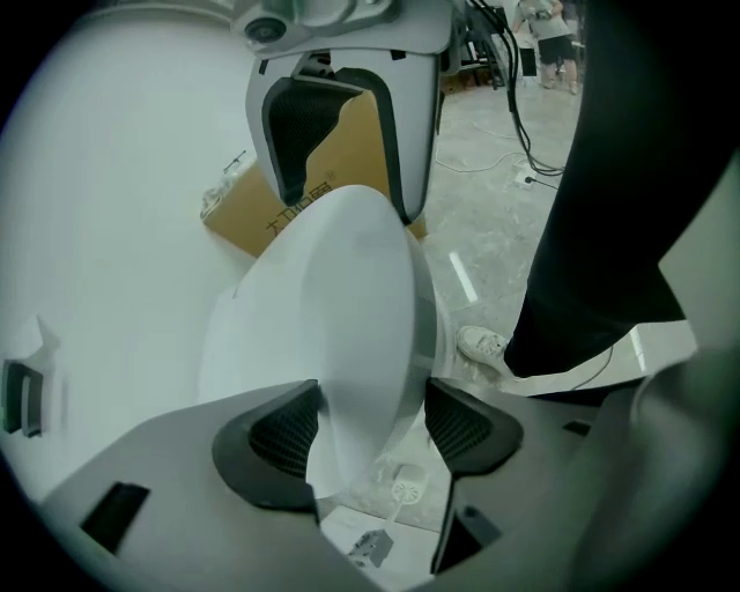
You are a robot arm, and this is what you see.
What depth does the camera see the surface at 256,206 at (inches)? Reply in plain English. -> The camera is separated from the surface at 256,206 by 21.6 inches.
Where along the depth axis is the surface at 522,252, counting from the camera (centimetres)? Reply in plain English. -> Measured from the camera, the surface at 522,252 is 62.0 centimetres away.
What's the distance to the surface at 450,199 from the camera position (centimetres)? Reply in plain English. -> The distance from the camera to the surface at 450,199 is 86.6 centimetres.
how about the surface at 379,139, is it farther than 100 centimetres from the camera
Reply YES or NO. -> NO
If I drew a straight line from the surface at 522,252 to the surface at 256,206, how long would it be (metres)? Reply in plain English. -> The distance separating the surface at 522,252 and the surface at 256,206 is roughly 1.109 metres.
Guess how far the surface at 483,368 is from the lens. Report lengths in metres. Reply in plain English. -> The surface at 483,368 has a depth from the camera of 0.540 metres.
